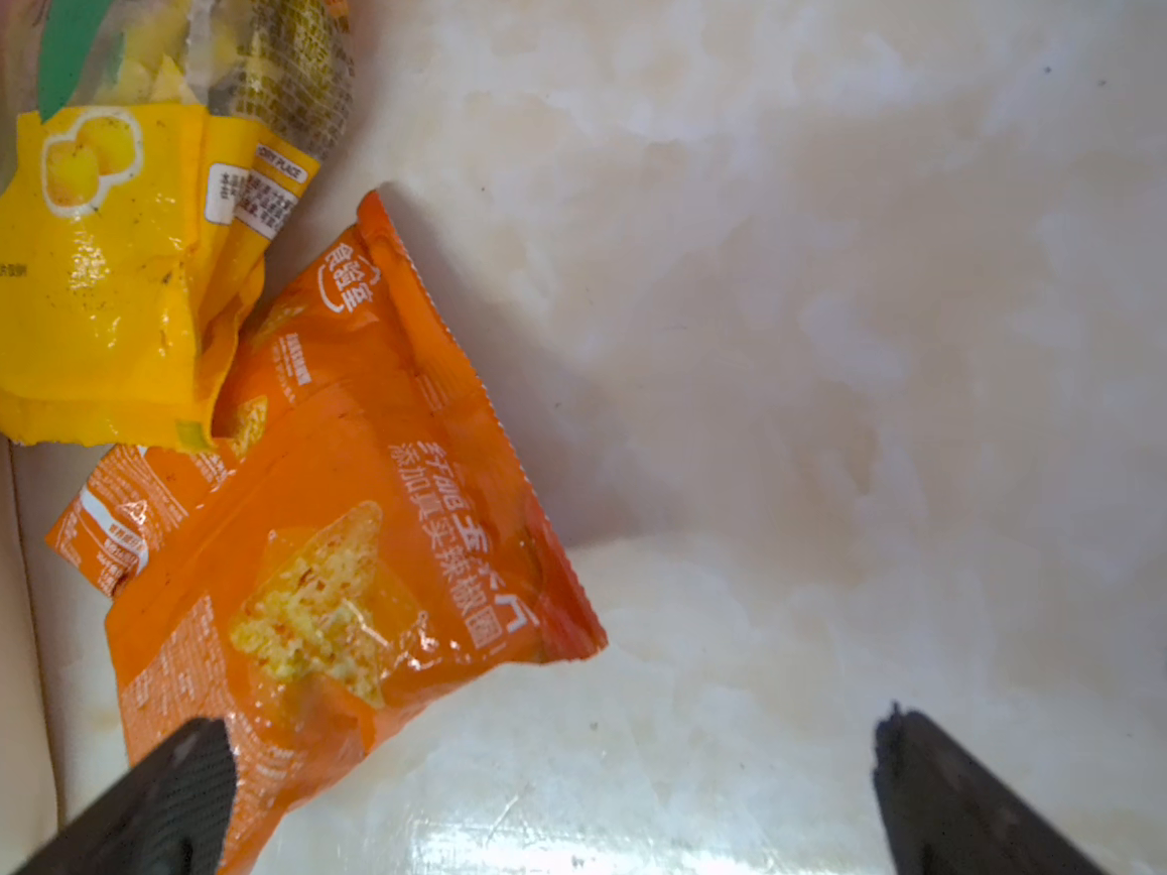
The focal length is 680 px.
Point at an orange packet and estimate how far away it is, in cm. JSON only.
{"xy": [322, 571], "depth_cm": 13.8}
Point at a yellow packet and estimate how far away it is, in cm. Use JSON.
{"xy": [134, 104], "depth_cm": 16.4}
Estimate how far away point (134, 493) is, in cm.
19.0
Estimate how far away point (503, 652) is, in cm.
13.1
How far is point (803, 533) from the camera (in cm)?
15.2
